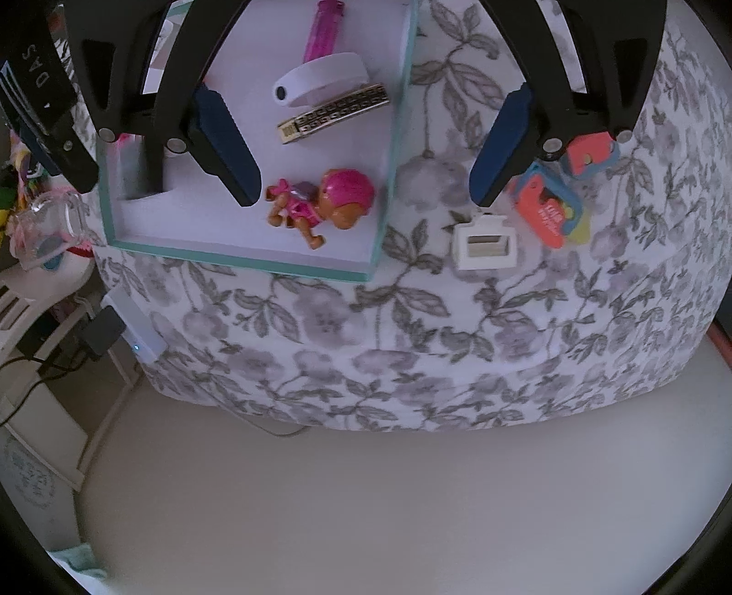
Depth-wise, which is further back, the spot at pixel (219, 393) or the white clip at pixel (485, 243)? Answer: the spot at pixel (219, 393)
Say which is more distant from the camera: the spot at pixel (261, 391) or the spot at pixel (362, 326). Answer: the spot at pixel (261, 391)
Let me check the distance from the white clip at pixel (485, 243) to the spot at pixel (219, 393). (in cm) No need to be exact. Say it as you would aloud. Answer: forty-one centimetres
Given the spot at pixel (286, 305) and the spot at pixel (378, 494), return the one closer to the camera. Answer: the spot at pixel (286, 305)
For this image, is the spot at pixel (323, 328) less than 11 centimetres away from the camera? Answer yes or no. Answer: no
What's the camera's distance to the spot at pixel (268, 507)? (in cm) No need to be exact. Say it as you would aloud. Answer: twenty-eight centimetres
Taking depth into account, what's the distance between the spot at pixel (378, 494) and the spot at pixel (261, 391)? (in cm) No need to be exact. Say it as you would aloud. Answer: twenty-two centimetres
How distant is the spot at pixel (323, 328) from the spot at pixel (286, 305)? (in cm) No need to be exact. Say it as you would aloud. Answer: four centimetres
